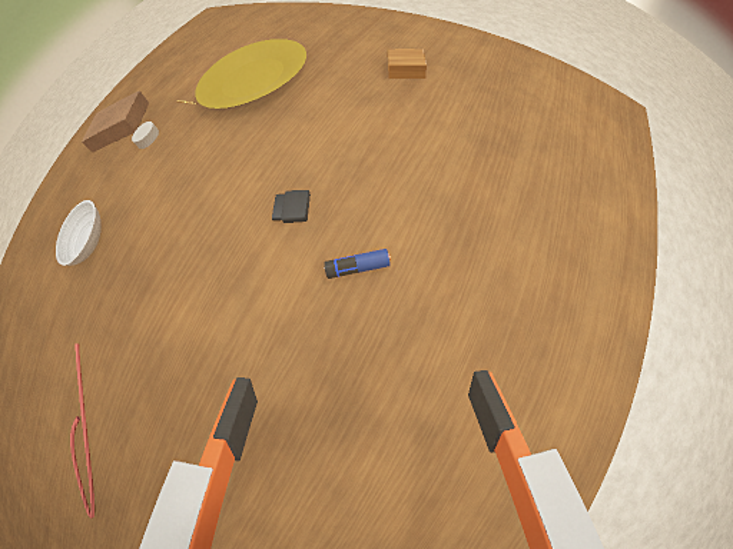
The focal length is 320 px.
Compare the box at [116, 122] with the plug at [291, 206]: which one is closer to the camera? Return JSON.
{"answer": "plug"}
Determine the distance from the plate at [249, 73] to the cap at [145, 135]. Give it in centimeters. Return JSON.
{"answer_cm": 16.4}
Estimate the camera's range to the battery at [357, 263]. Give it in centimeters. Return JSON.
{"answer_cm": 23.9}
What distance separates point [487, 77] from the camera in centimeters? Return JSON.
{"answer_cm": 32.2}
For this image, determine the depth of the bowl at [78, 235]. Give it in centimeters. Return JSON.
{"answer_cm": 28.9}
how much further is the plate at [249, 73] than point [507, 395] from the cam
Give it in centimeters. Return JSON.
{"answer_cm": 14.0}
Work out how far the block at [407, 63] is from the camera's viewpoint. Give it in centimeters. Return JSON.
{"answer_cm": 30.4}
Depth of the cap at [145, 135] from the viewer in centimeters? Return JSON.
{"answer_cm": 31.8}
